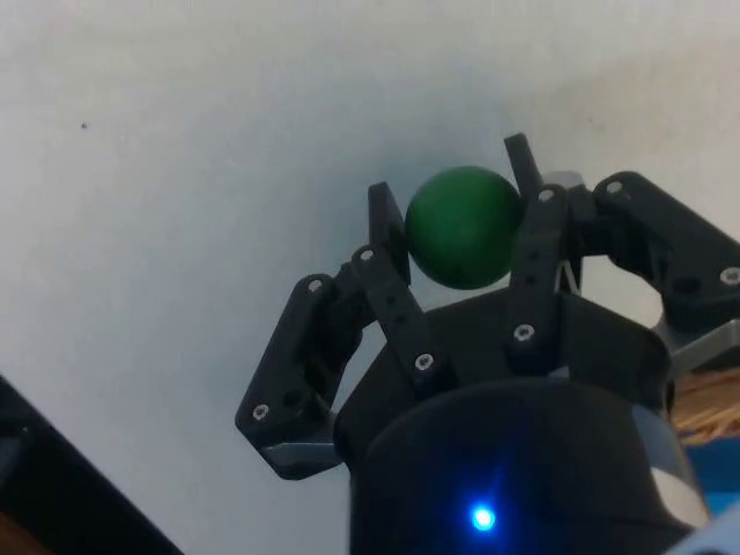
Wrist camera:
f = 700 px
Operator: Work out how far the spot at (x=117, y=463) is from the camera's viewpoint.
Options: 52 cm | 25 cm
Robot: 52 cm
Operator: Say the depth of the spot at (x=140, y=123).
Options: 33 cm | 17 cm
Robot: 33 cm
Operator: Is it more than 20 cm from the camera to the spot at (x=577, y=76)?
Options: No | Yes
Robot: Yes
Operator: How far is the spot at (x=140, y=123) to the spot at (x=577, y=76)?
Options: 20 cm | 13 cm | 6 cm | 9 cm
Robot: 20 cm
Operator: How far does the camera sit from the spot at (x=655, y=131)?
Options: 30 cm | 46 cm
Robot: 30 cm
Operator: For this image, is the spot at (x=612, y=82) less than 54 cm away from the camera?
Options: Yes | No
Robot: Yes
